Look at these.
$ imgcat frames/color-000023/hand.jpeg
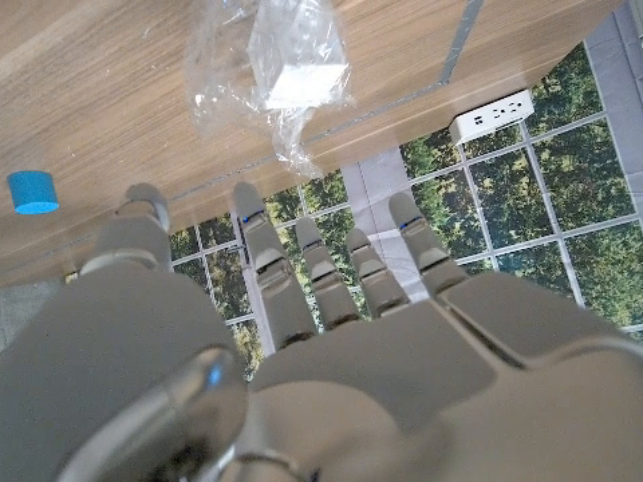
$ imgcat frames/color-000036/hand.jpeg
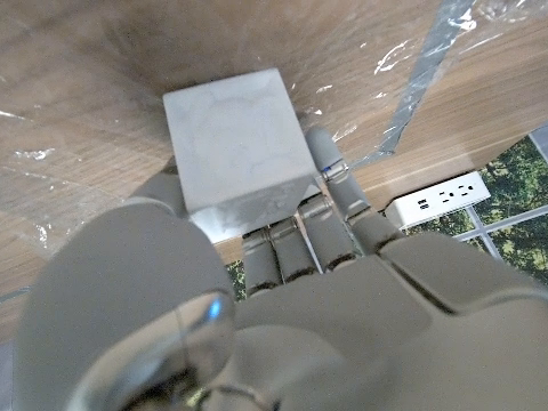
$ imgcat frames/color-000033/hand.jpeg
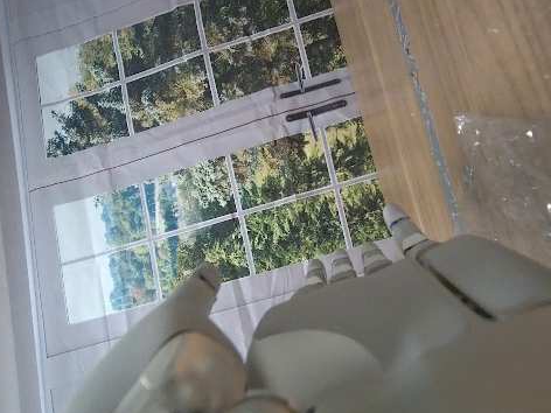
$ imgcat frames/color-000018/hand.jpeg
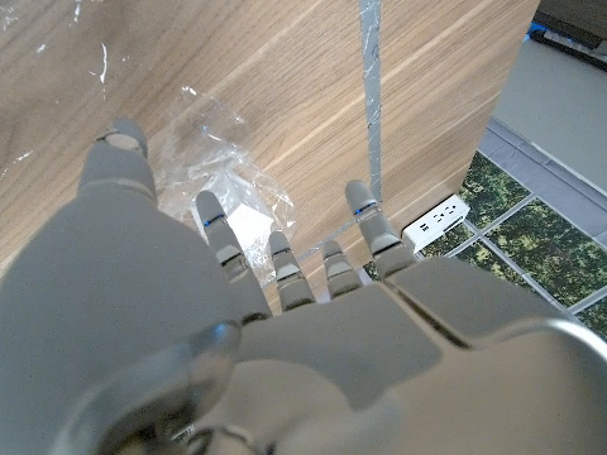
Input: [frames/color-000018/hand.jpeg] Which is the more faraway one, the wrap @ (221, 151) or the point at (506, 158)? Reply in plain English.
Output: Between the wrap @ (221, 151) and the point at (506, 158), the one lying at greater depth is the point at (506, 158).
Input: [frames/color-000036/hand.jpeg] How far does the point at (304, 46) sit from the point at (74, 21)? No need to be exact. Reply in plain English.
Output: The point at (74, 21) and the point at (304, 46) are 3 inches apart.
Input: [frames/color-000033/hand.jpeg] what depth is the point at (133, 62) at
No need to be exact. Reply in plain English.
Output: The picture puts the point at (133, 62) at a depth of 24 inches.
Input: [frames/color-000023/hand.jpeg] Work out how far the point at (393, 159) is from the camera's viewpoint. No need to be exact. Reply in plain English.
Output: The camera is separated from the point at (393, 159) by 29 inches.
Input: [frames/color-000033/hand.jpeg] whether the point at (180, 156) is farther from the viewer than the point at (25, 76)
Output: no
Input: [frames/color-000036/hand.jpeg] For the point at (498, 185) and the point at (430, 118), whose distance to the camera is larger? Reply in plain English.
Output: In terms of distance to the camera, between the point at (498, 185) and the point at (430, 118) the larger belongs to the point at (498, 185).
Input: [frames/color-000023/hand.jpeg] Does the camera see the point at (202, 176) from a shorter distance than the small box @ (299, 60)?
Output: no
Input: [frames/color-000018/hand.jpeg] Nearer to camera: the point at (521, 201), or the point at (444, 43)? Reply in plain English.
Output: Out of the point at (521, 201) and the point at (444, 43), closest to the camera is the point at (444, 43).
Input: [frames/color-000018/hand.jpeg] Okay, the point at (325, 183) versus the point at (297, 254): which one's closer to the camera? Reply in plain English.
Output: Comparing the point at (325, 183) and the point at (297, 254), the smaller distance from the camera belongs to the point at (325, 183).
